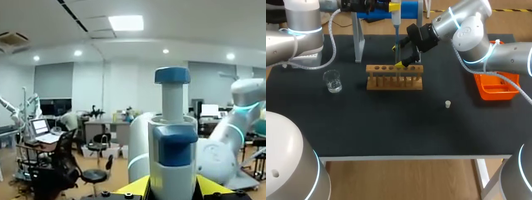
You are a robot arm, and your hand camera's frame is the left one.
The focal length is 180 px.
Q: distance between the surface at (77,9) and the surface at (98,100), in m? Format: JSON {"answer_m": 3.00}
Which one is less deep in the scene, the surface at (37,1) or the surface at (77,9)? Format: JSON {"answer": "surface at (37,1)"}
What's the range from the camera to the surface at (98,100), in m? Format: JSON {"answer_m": 5.11}
